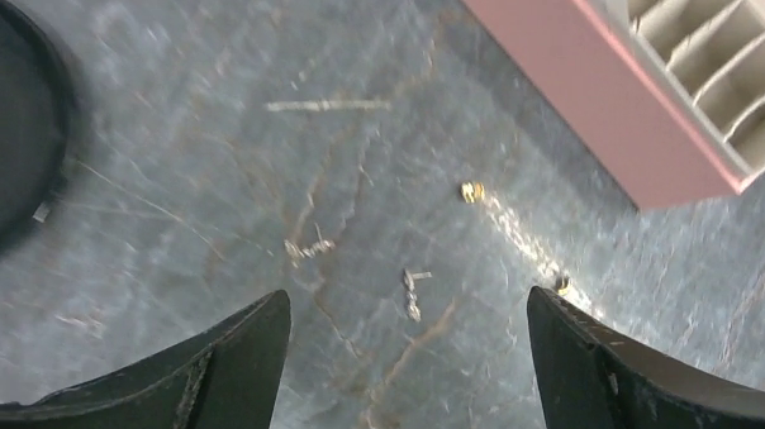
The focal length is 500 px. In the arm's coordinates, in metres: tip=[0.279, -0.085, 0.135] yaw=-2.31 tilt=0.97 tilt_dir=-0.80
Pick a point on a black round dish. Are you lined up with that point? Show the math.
Black round dish: at (38, 89)
Spot straight below the gripper: (392, 293)
Error right in the image ≈ -0.179 m
Error up in the image ≈ 0.105 m
Image right, in the arm's axes = (cos(yaw), sin(yaw)) = (cos(-2.31), sin(-2.31)) = (-0.674, -0.739)
Image up, in the arm's axes = (-sin(yaw), cos(yaw)) = (0.739, -0.674)
Move = error right · image right + error up · image up = -0.179 · (-0.674, -0.739) + 0.105 · (0.739, -0.674) = (0.198, 0.062) m
Goal = tip + move = (0.279, -0.085) + (0.198, 0.062) = (0.477, -0.023) m
Distance to move = √(0.198² + 0.062²) = 0.207 m
Lined up (within 0.02 m)? 0.207 ≥ 0.02, so no
